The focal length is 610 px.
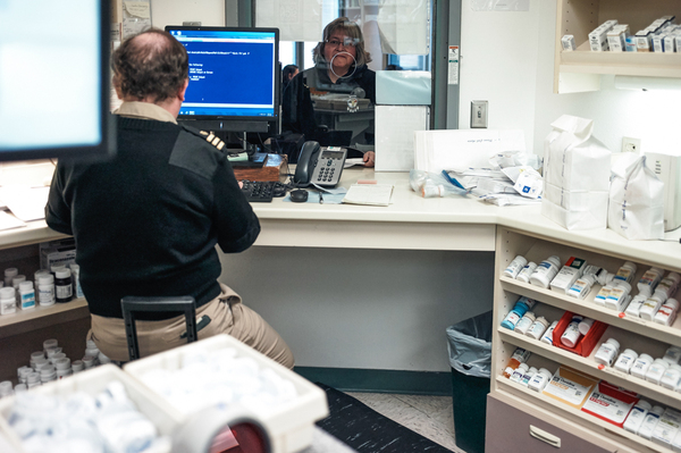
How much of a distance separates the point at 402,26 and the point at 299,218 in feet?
3.33

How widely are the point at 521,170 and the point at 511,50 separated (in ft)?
2.12

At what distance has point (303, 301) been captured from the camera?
2.64m

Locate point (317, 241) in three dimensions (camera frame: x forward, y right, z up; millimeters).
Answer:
(1950, -74, -47)

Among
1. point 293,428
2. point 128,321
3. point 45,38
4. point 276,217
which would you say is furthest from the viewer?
point 276,217

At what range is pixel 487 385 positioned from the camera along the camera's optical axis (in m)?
2.08

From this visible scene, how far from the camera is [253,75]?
221 cm

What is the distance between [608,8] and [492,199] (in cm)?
76

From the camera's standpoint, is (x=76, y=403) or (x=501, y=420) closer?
(x=76, y=403)

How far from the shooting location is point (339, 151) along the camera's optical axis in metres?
2.26

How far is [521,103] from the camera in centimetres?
245

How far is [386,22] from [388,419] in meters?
1.57

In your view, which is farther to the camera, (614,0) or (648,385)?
(614,0)

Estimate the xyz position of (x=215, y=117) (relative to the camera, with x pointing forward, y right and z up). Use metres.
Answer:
(2.24, -0.46, 0.40)

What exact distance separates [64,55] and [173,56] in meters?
0.92

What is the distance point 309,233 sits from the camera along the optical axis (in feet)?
6.38

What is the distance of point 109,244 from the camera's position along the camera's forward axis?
146 centimetres

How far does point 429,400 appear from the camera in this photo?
2.57 meters

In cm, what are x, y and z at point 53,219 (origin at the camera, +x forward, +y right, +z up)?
(164, -77, 2)

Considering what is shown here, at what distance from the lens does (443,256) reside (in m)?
2.52

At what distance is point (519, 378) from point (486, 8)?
55.5 inches

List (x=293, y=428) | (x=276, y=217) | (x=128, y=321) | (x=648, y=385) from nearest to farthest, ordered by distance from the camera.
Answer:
1. (x=293, y=428)
2. (x=128, y=321)
3. (x=648, y=385)
4. (x=276, y=217)

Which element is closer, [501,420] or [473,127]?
[501,420]
